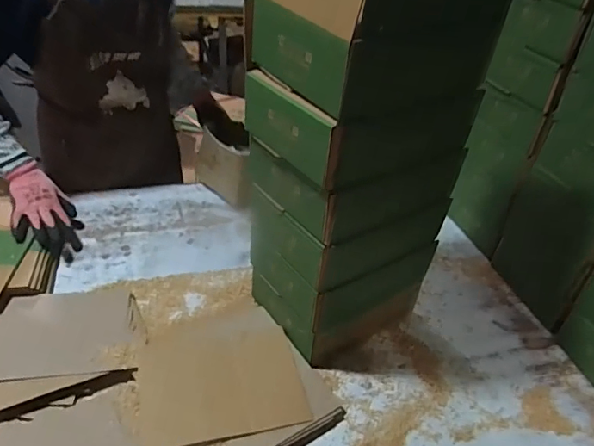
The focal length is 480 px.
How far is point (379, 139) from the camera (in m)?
0.62
